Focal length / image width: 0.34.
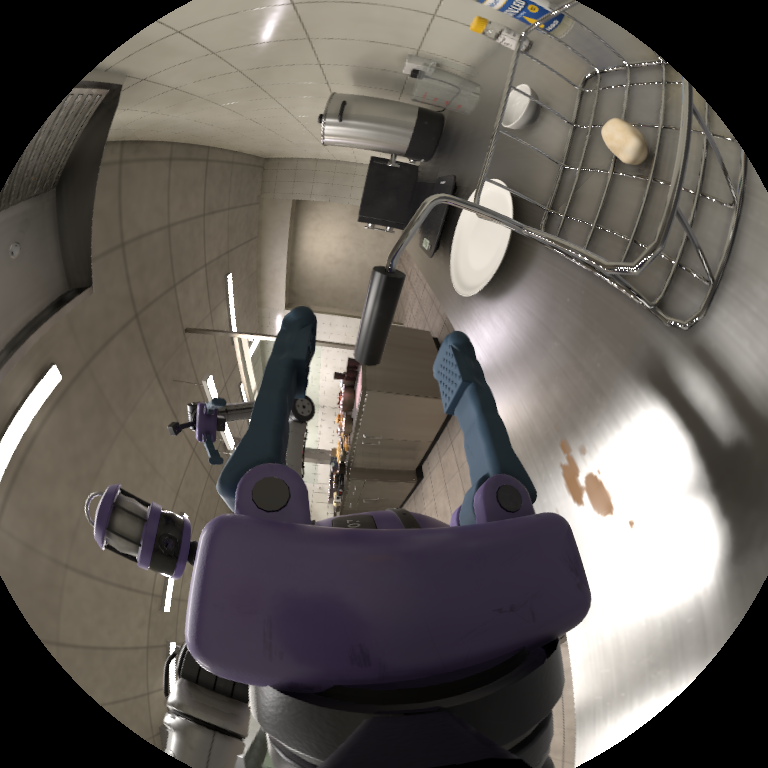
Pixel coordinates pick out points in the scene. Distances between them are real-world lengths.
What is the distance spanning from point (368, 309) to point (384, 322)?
0.045ft

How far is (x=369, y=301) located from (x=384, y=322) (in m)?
0.017

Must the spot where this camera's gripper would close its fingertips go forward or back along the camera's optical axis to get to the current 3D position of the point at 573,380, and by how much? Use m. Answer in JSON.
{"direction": "forward", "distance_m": 0.046}

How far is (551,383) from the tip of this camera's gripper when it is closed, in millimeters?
177

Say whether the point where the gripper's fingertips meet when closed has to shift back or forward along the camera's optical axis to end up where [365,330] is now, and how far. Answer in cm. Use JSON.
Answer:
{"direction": "forward", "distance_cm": 3.9}

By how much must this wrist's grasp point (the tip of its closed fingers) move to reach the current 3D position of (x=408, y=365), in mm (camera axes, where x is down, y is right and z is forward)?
(-148, 227, 2227)

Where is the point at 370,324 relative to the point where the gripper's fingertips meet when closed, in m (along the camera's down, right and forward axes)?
(-0.018, -0.006, 0.034)

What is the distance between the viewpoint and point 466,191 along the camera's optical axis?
0.406 metres

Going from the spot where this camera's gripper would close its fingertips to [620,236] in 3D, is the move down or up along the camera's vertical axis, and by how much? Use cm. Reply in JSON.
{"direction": "up", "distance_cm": 9.5}

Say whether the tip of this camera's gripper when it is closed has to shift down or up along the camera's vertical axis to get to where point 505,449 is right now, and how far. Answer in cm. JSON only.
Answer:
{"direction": "down", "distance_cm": 4.4}

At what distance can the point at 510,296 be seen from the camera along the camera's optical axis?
0.282 m

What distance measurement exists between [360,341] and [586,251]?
0.494 feet

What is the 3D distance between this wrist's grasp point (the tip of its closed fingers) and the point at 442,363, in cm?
3.5

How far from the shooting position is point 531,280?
241 mm

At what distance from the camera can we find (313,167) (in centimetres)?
278.9

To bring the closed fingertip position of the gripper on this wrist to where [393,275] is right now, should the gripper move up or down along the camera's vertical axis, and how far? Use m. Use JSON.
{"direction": "up", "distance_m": 0.045}

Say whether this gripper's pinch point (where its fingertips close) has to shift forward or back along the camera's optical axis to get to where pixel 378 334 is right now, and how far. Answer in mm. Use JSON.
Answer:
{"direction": "forward", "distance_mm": 38}

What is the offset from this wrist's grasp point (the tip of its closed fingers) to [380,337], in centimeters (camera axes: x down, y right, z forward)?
(-1.0, 0.0, 4.1)

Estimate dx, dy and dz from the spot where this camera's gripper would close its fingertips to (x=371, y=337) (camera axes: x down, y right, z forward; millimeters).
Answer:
(-10, -6, 40)

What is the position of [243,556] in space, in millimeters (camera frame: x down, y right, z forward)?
(28, -23, 31)
